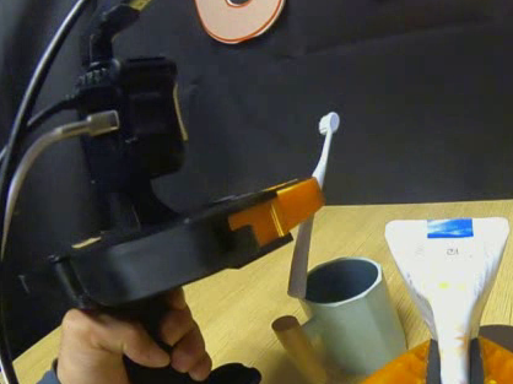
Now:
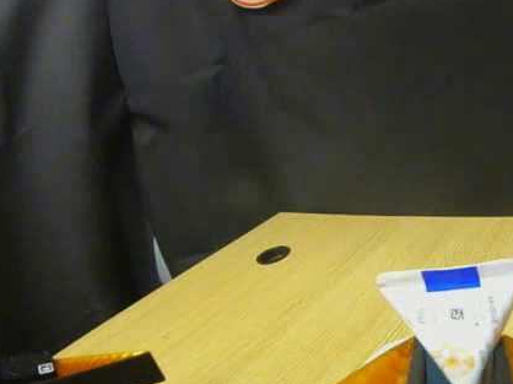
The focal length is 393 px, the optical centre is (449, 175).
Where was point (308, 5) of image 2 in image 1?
[272, 46]
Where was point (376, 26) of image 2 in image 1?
[322, 65]
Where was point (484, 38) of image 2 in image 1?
[395, 77]
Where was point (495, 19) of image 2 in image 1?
[402, 64]
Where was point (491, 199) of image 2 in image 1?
[403, 187]
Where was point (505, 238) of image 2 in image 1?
[411, 213]
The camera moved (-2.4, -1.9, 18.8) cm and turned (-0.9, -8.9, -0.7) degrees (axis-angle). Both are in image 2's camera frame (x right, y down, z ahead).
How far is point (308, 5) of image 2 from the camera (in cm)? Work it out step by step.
In image 1: (272, 46)
Lens distortion: too large to triangulate
Depth by eye ≈ 40.6 cm
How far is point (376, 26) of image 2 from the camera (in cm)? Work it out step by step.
In image 1: (322, 65)
Lens distortion: too large to triangulate
Depth by eye ≈ 38.6 cm
